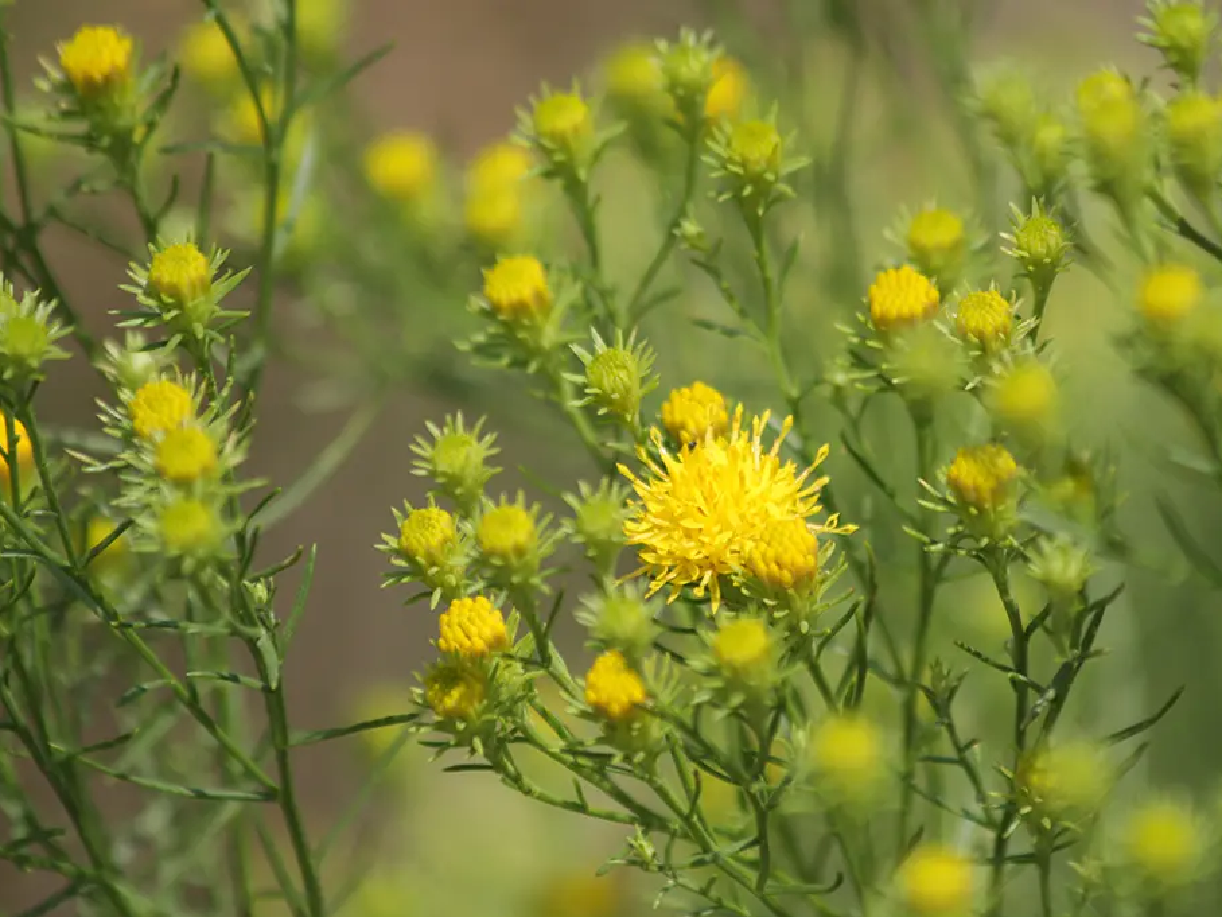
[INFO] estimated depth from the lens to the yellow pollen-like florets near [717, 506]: 6.6 in
